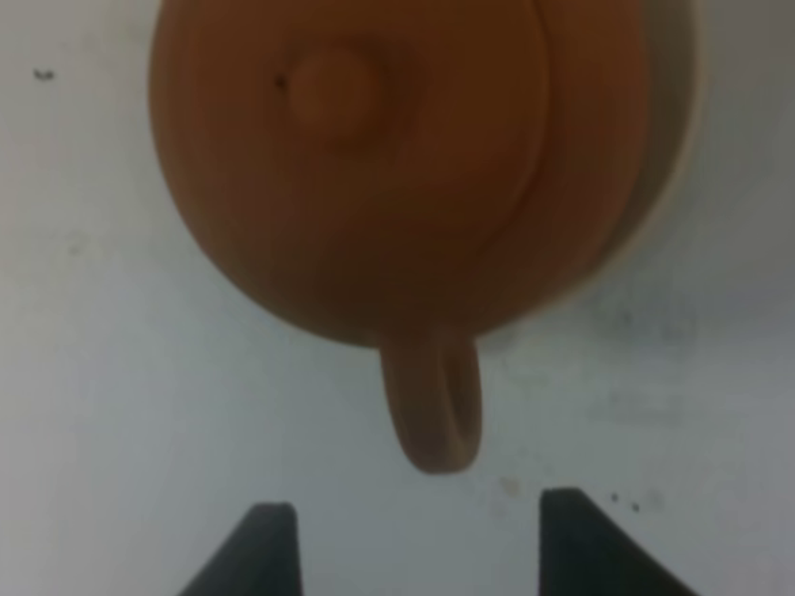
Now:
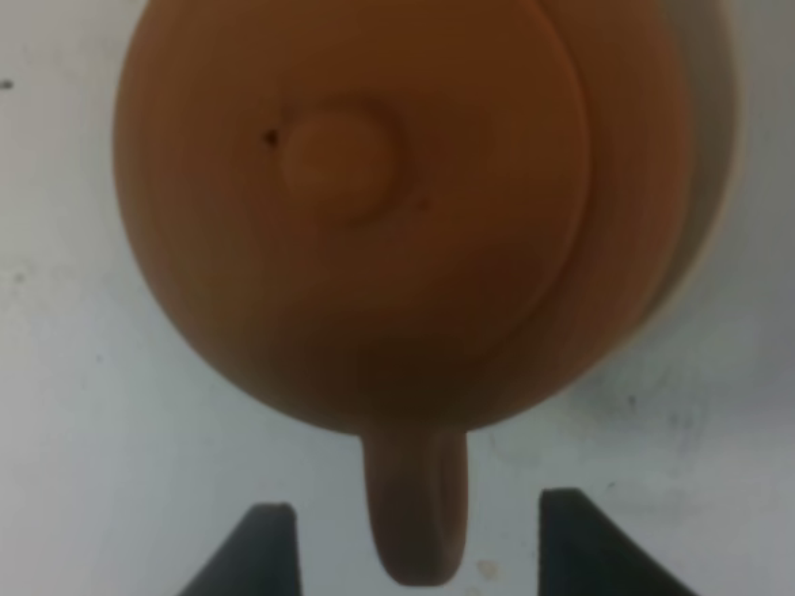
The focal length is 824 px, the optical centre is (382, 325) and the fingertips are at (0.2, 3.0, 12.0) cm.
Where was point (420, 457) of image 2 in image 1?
[432, 360]
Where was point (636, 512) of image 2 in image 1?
[637, 420]
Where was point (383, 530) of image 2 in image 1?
[402, 423]
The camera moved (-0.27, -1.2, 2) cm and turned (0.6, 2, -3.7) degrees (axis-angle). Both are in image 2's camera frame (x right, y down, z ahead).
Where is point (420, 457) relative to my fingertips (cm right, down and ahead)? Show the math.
Match in image 1: (432, 360)
Lens distortion: small
Corrected for the turn = (432, 360) rotated by (-0.6, -2, 3.7) degrees = (401, 371)
Parallax in y = 371 - 457 = -86 px
Pixels from centre = 371 - 325 = 46 px
Depth = (focal length · move down - pixels from centre · move ahead) / parallax = (824 · (-1.2) - 46 · 2) / (-86) = (-988.8 - 92) / (-86) = -1080.8 / (-86) = 12.6 cm
Right of the camera = (x - centre x) · depth / focal length = (420 - 382) · 12.6 / 824 = 0.6 cm
Down from the camera = (y - centre y) · depth / focal length = (457 - 325) · 12.6 / 824 = 2.0 cm
Offset = (right, down, depth) - fingertips = (0.6, 2.0, 12.6) - (0.2, 3.0, 12.0) = (0.4, -1.0, 0.6) cm
Between the fingers? maybe
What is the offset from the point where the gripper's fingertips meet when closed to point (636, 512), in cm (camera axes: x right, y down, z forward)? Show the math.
Match in image 1: (637, 420)
Lens distortion: small
Corrected for the turn = (637, 420) rotated by (-0.6, -2, 3.7) degrees = (599, 443)
Parallax in y = 443 - 512 = -69 px
Pixels from centre = 443 - 325 = 118 px
Depth = (focal length · move down - pixels from centre · move ahead) / parallax = (824 · (-1.2) - 118 · 2) / (-69) = (-988.8 - 236) / (-69) = -1224.8 / (-69) = 17.8 cm
Right of the camera = (x - centre x) · depth / focal length = (636 - 382) · 17.8 / 824 = 5.5 cm
Down from the camera = (y - centre y) · depth / focal length = (512 - 325) · 17.8 / 824 = 4.0 cm
Offset = (right, down, depth) - fingertips = (5.5, 4.0, 17.8) - (0.2, 3.0, 12.0) = (5.3, 1.0, 5.8) cm
Between the fingers? no
